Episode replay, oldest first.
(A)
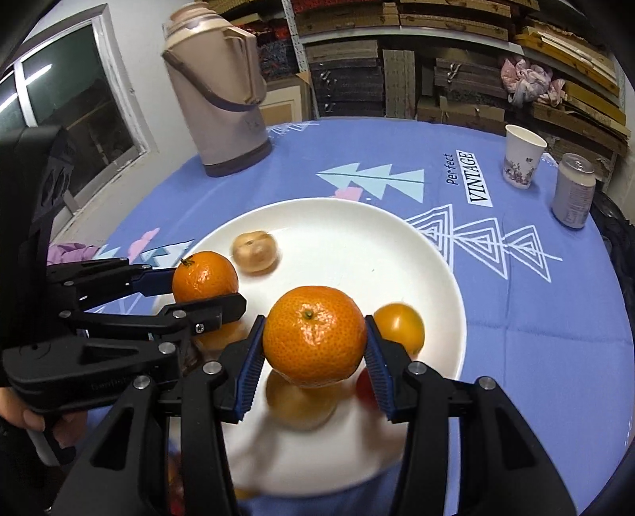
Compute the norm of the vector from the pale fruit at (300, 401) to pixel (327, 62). Somewhere around 55.9 inches.
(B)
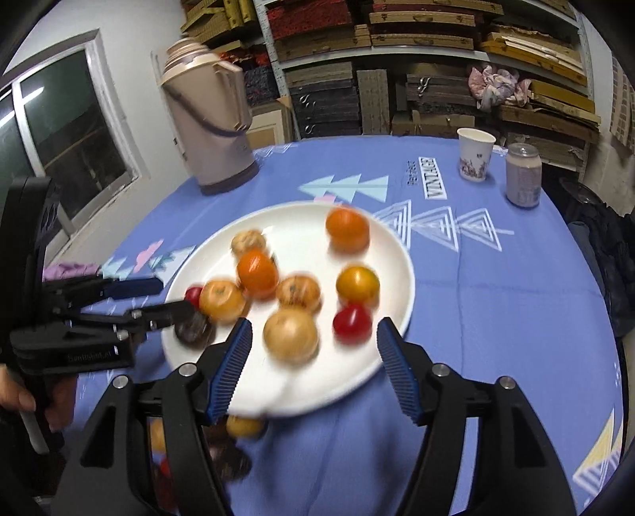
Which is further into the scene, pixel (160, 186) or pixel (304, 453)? Pixel (160, 186) is further away.
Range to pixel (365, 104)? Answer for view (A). Approximately 43.2 inches.
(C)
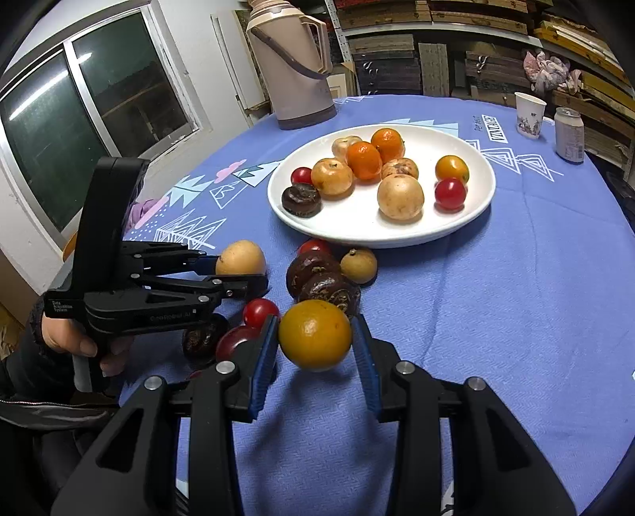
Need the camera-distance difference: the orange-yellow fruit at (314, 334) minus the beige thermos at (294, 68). -11.9 inches, approximately.
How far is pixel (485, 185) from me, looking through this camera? It's 7.5 inches away.
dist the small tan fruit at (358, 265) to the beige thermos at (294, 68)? Best guess: 19.3 inches.
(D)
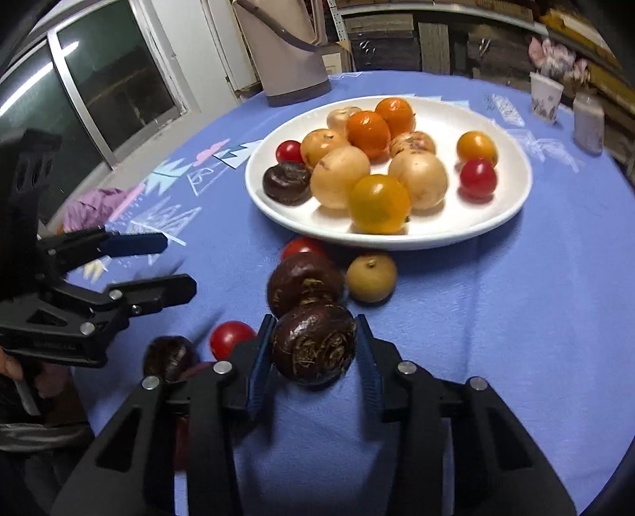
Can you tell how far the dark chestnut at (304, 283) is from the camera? 4.6 inches.
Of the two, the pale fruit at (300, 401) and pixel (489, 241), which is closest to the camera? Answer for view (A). Pretty sure it's the pale fruit at (300, 401).
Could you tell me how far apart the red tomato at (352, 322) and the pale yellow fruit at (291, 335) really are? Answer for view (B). Looks like 1.9 inches.
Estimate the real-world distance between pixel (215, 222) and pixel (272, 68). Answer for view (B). Around 51.8 inches, point to point.
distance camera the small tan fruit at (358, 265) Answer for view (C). Somewhere near 6.9 inches.
